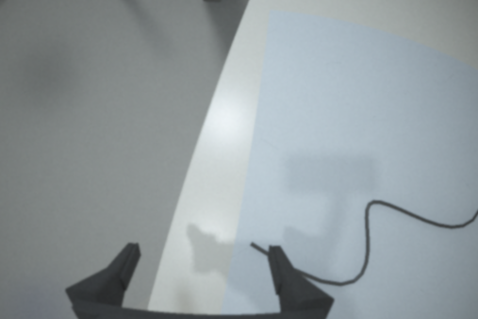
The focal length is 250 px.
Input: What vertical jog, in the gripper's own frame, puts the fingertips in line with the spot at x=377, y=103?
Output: 0.083 metres up
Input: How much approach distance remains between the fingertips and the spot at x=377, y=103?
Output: 0.085 metres
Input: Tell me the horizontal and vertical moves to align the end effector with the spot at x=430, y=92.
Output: 0.218 metres right and 0.103 metres up
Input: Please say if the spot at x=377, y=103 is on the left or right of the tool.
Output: right
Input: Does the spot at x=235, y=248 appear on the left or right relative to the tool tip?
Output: right
